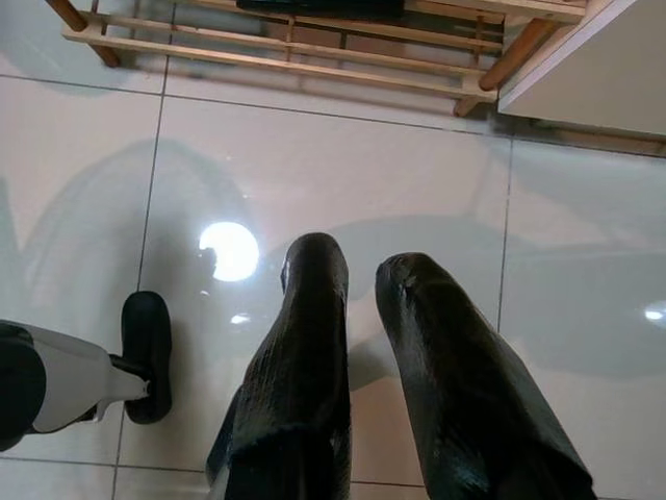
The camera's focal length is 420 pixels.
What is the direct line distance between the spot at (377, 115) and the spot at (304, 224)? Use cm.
About 21.8 cm.

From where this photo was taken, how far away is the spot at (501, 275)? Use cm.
Maybe 71.2 cm.

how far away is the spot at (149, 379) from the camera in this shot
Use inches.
Close to 24.5 in.

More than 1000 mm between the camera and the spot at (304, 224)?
no

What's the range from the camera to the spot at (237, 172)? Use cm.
It's 67.5 cm away.

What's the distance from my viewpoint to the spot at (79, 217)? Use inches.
Around 25.8 in.

